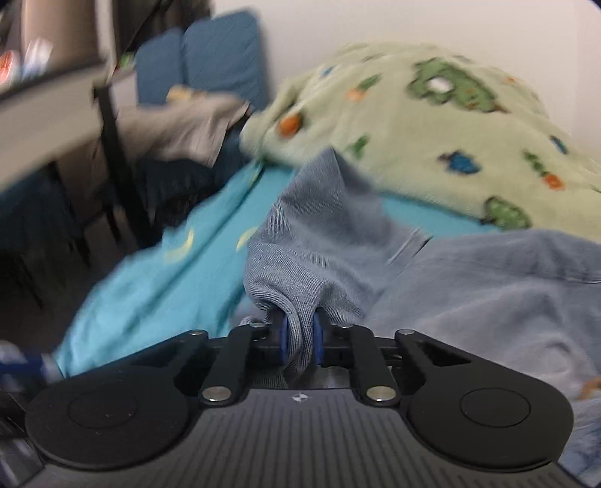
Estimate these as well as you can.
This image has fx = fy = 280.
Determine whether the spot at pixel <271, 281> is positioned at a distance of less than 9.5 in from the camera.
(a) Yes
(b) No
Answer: a
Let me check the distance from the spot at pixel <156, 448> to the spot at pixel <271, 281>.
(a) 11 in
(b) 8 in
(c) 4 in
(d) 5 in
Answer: c
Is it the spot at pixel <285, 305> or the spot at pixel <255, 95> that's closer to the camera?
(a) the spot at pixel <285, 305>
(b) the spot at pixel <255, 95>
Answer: a
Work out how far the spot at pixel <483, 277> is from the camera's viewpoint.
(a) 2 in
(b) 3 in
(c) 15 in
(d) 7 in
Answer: d
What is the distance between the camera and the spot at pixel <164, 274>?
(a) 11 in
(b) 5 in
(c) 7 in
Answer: a
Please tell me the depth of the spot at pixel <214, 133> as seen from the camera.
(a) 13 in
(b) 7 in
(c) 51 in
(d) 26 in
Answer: d
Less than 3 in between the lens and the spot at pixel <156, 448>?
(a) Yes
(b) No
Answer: a
